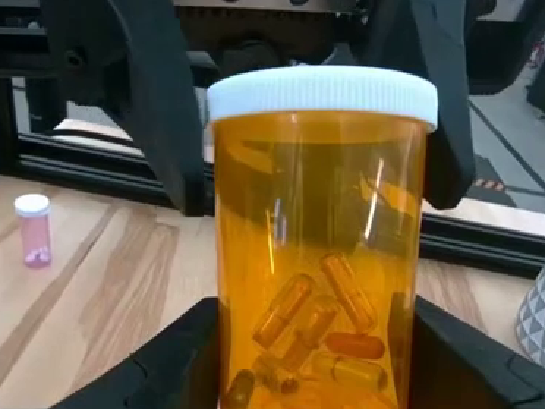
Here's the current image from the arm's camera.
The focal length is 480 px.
Input: Is the pill-filled bottle less than 40 millimetres away from the gripper tips or not? True or false?
Output: true
